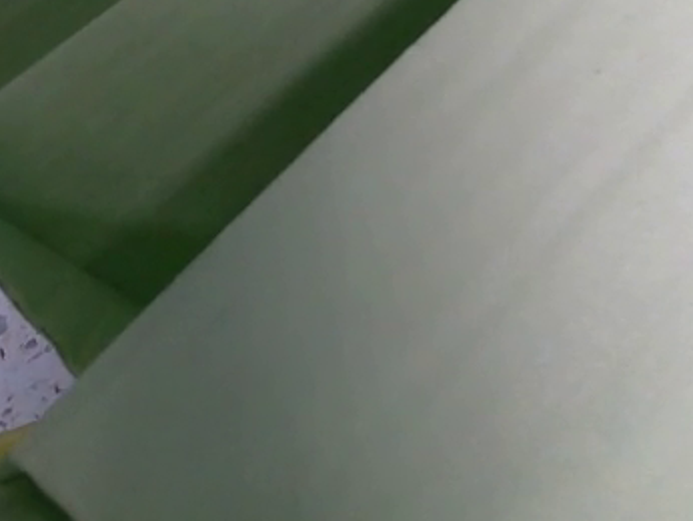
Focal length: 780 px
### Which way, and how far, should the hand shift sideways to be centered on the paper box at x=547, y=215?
Right: 0.5 in

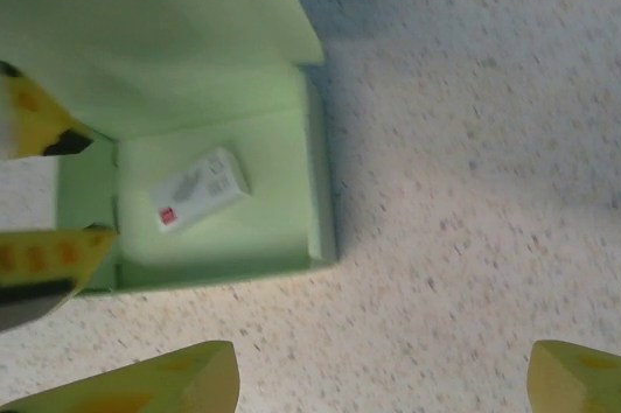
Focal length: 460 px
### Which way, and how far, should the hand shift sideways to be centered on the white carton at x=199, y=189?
Left: 4.1 in

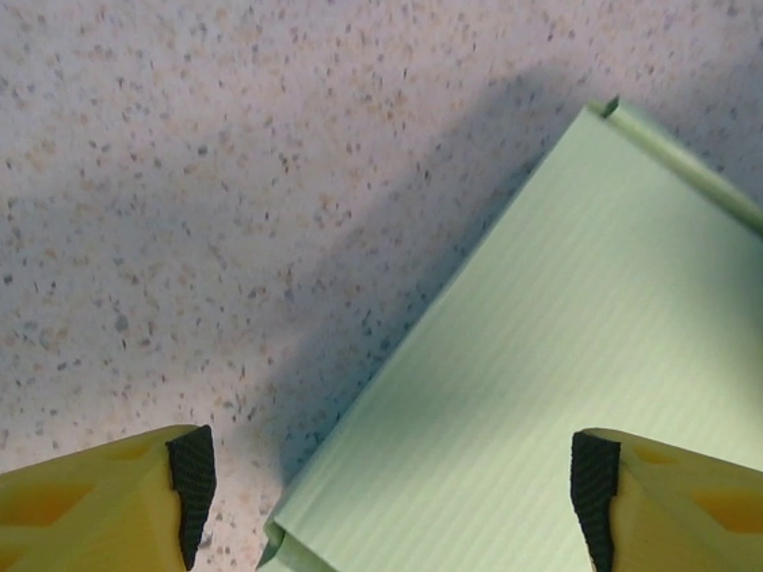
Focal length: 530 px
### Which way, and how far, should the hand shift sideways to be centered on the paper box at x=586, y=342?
Right: 2.0 in

